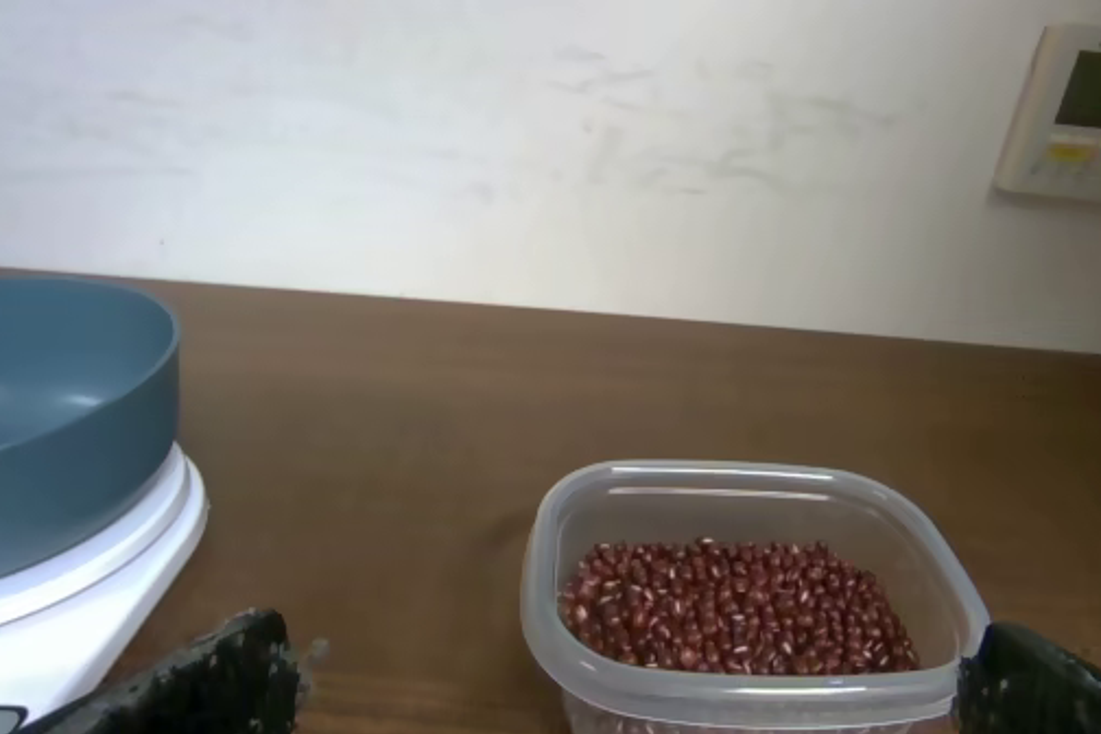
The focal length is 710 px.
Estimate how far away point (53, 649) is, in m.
0.254
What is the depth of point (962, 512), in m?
0.423
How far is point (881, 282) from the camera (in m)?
0.624
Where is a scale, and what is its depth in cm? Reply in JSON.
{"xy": [40, 623], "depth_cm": 26.2}
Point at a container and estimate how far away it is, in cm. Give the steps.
Location: (671, 724)
Opposite edges: (523, 620), (986, 620)
Size in the image = 986 - 523 = 463 px
Physical size: about 15.7 cm
Distance = focal length * physical size / size in the image = 710 * 15.7 / 463 = 24.1 cm
